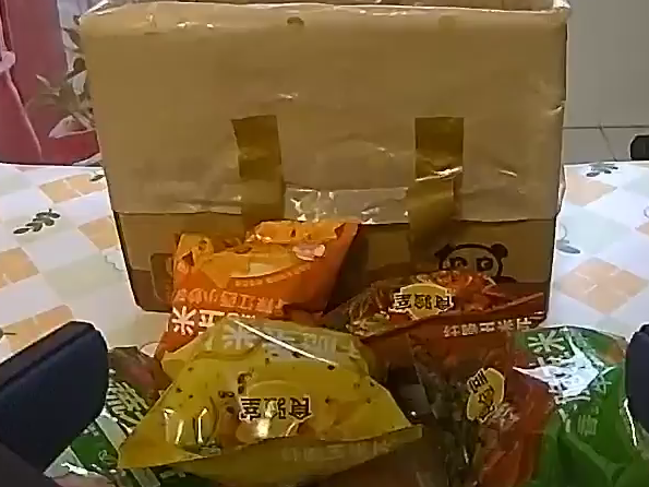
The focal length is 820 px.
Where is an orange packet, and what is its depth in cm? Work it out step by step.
Position in the image: (261, 270)
Endpoints: (168, 296), (342, 269)
Size in pixels = √((342 − 168)² + (296 − 269)²) = 176 px
True size ≈ 10.6 cm
Distance from the camera = focal length × true size / size in pixels = 820 × 10.6 / 176 = 49.4 cm
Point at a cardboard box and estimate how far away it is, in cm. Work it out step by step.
Position in the image: (326, 84)
Endpoints: (96, 132), (566, 108)
Size in pixels = √((566 − 96)² + (132 − 108)²) = 471 px
True size ≈ 29.8 cm
Distance from the camera = focal length × true size / size in pixels = 820 × 29.8 / 471 = 51.9 cm
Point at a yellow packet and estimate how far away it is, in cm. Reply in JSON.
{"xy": [266, 406], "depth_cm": 33.4}
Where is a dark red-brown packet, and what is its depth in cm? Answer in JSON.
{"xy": [435, 308], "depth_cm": 43.2}
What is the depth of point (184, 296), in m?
0.470
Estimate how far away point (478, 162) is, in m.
0.490
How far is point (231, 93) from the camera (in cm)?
49.2
